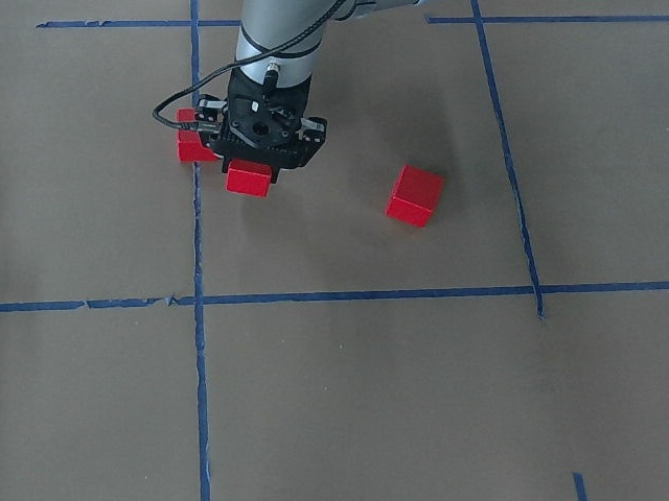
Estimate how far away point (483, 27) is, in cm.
101.5
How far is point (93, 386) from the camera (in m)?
0.789
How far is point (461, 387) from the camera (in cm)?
80.7
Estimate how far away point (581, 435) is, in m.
0.787
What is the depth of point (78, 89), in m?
0.944
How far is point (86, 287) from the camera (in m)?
0.840
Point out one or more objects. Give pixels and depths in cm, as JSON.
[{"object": "centre vertical blue tape", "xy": [204, 435], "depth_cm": 77.6}, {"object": "torn horizontal blue tape", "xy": [5, 307], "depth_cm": 82.0}, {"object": "wrinkled vertical blue tape", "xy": [485, 57], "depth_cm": 99.7}]
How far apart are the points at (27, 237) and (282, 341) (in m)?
0.325
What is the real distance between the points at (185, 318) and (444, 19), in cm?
56.2
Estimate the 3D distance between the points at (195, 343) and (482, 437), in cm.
32.9
